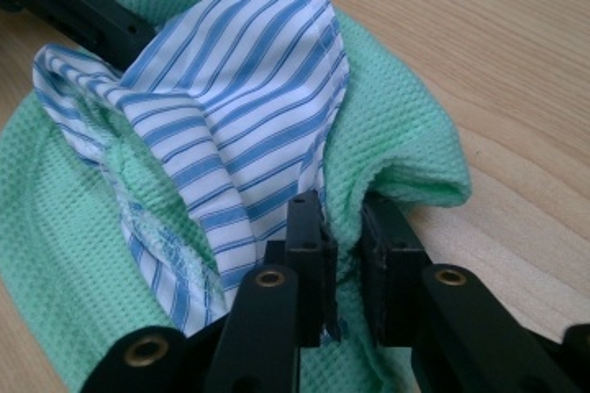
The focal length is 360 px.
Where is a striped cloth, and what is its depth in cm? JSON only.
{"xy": [226, 95], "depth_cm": 11.3}
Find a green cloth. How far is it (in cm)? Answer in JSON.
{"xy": [84, 302], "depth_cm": 9.1}
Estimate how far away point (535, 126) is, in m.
0.13
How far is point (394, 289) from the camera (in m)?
0.07
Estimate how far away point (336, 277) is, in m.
0.09
